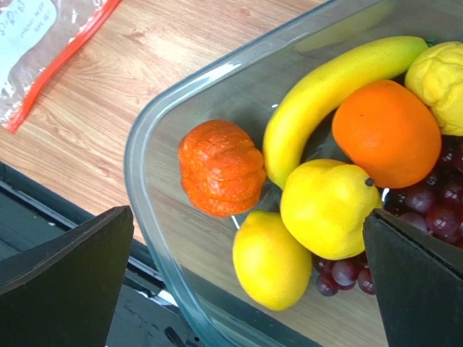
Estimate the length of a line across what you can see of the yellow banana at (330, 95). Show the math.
Physical span ≈ 13.1 cm
Edge pixels: (264, 158), (394, 36)
Apparent span = sqrt((394 - 264)^2 + (158 - 36)^2) = 178 px
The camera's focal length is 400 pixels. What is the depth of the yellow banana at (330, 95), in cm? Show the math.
Depth = focal length * physical span / apparent span = 400 * 13.1 / 178 = 29.4 cm
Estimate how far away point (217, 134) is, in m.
0.311
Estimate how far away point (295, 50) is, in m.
0.331
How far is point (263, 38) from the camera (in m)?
0.260
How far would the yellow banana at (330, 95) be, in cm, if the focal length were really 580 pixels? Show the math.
Depth = focal length * physical span / apparent span = 580 * 13.1 / 178 = 42.7 cm
